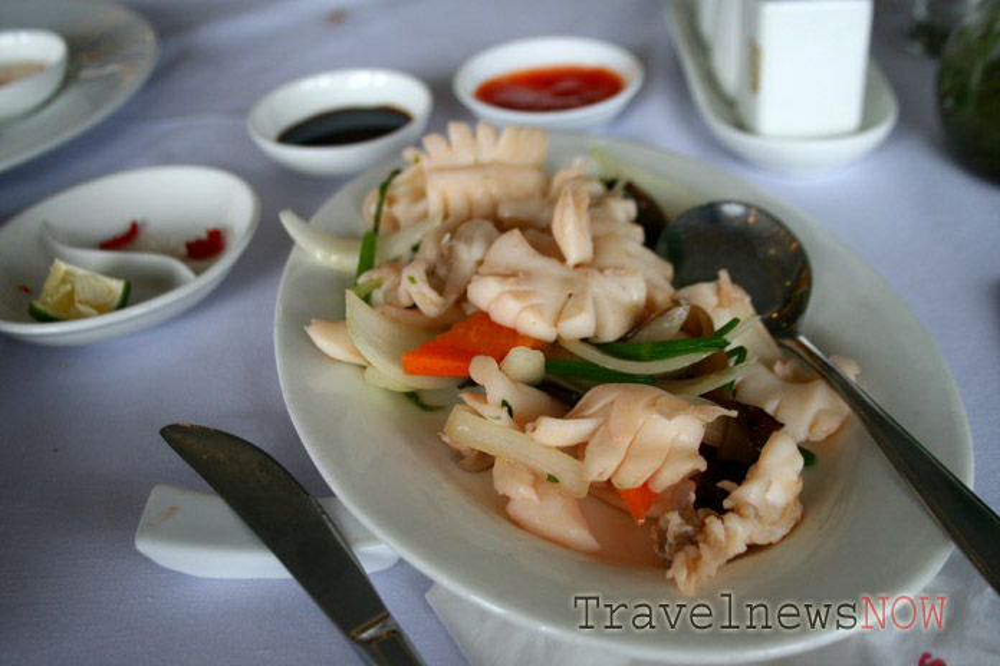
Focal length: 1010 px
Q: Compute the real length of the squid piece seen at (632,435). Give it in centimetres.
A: 6 centimetres.
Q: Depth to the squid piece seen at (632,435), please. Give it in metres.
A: 0.29 metres.
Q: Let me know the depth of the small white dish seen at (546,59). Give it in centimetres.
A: 55 centimetres.
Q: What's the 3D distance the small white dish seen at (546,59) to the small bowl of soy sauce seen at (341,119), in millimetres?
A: 122 millimetres.
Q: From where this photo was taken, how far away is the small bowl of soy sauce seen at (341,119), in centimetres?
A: 51 centimetres.
